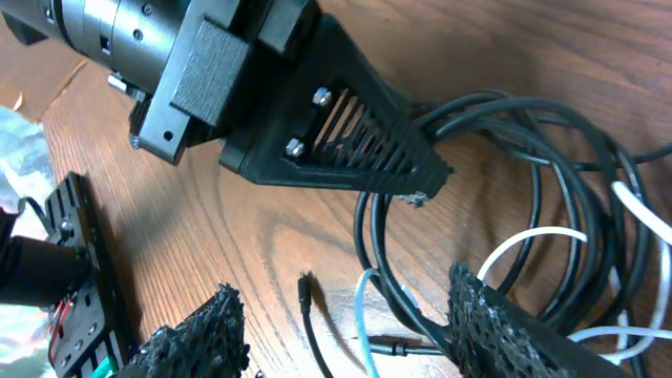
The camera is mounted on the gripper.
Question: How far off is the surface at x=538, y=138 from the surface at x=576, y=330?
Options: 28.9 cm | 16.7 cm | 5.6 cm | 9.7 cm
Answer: 9.7 cm

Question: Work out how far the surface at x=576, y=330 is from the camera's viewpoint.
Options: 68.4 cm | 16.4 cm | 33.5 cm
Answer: 16.4 cm

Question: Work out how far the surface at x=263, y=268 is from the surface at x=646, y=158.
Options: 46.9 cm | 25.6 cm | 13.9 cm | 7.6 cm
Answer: 25.6 cm

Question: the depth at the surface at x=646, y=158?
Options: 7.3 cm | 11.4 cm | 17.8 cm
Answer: 17.8 cm

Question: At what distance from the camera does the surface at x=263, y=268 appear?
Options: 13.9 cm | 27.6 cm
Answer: 27.6 cm

